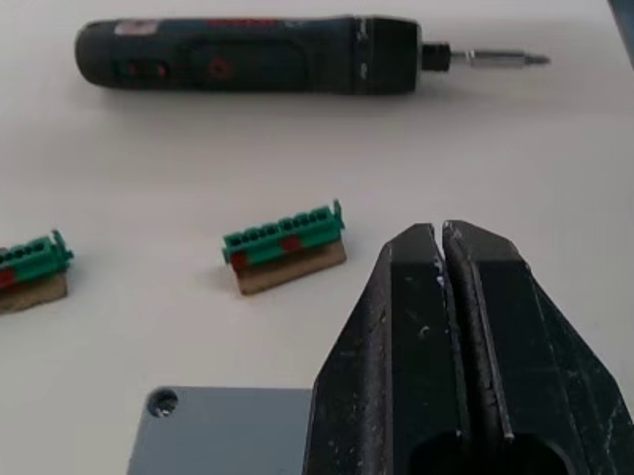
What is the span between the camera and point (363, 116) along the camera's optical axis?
1.031 feet

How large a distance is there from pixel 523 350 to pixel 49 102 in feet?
1.086

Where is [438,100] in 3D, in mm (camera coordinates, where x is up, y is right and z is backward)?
(72, 64, -319)

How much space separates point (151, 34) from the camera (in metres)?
0.305

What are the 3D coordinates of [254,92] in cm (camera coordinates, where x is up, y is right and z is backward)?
(7.7, -3.3, -33.1)

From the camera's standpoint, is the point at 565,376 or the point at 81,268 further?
the point at 81,268

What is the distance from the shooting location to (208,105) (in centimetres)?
32.7

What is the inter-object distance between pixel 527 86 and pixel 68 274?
24.1cm

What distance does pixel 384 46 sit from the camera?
295 mm

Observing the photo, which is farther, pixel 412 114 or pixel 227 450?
pixel 412 114

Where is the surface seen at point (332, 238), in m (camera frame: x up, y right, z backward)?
(0.000, 0.007, -0.254)

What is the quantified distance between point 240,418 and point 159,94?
0.222 metres

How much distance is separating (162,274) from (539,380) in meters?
0.218

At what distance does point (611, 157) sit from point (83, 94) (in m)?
0.275

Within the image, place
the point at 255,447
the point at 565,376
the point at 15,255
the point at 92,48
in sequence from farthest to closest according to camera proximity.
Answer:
the point at 92,48 > the point at 15,255 > the point at 255,447 > the point at 565,376

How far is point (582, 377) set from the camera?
0.205ft

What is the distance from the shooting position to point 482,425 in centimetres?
6.1

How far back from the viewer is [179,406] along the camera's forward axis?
0.167 metres

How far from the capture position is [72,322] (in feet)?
0.820

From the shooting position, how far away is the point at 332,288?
0.251 m

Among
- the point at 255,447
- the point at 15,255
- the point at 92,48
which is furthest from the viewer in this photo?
the point at 92,48

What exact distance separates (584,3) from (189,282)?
29.8cm

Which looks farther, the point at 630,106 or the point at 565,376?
the point at 630,106
